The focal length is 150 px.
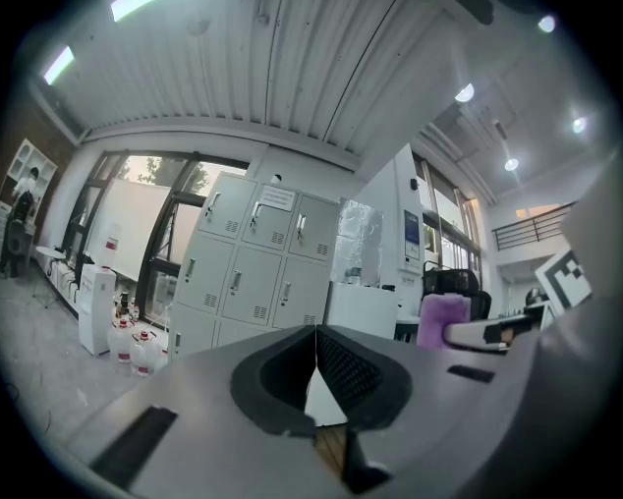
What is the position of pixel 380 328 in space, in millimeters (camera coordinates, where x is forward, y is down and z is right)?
(873, 534, 466)

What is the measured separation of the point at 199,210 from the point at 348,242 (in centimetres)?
172.6

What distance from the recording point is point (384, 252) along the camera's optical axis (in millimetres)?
1636

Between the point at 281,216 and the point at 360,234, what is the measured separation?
2.008 ft

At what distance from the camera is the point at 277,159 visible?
1538mm

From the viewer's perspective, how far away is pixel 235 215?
84.9cm

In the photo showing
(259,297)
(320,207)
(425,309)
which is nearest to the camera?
(425,309)

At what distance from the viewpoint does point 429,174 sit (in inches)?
110.53

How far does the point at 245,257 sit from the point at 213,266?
0.628 ft

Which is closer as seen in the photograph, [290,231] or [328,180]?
[290,231]

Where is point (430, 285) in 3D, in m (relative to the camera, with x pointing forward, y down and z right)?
(1.615, 0.475, 1.577)

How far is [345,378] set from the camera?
6.7cm

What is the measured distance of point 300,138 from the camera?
1527 mm

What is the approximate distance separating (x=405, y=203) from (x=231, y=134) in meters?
2.49

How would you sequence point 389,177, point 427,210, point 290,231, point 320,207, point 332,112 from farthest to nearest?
point 427,210 > point 389,177 > point 332,112 > point 320,207 > point 290,231

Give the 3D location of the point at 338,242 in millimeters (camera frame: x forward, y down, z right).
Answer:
(1056, -53, 195)

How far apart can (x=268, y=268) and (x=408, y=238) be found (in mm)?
1804

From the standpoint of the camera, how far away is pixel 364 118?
3.952ft

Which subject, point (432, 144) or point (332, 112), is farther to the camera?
point (432, 144)

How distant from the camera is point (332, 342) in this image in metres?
0.09

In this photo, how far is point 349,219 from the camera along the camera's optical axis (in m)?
1.12

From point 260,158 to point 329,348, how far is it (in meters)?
1.86

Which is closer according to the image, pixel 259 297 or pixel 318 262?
pixel 259 297
